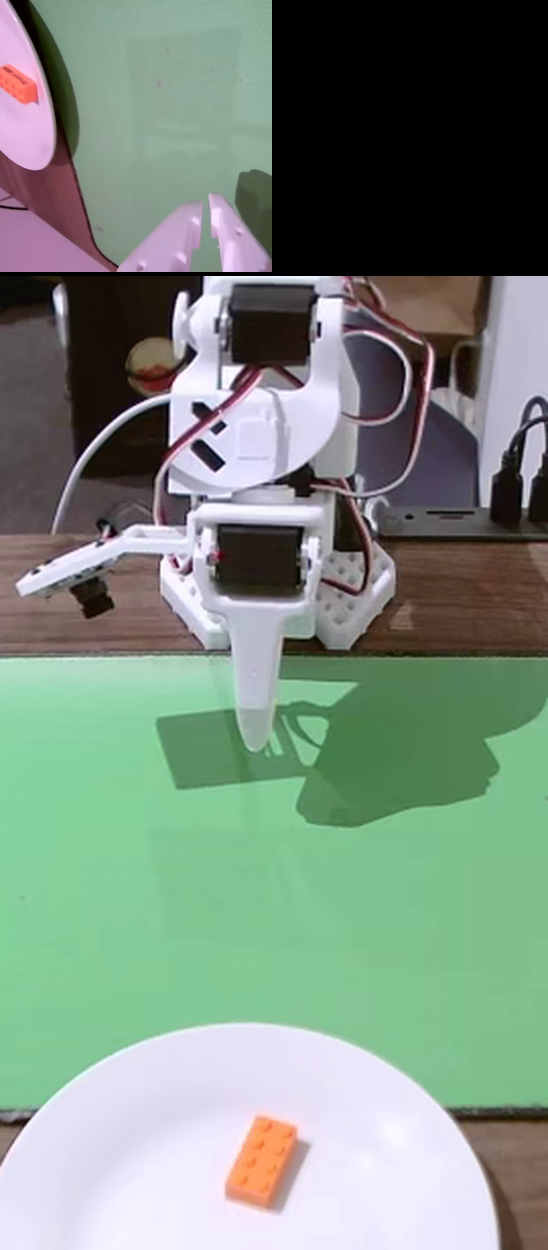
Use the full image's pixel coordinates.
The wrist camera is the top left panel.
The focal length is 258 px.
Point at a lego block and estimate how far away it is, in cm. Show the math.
Pixel: (16, 83)
Edge pixels: (10, 94), (24, 74)
Size in pixels = √((24 - 10)² + (94 - 74)²) = 24 px
Real size ≈ 2.0 cm
Depth = focal length × real size / size in pixels = 258 × 2.0 / 24 = 21.5 cm
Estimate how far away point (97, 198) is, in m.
0.235
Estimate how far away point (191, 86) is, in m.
0.126
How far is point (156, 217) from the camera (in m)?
0.189
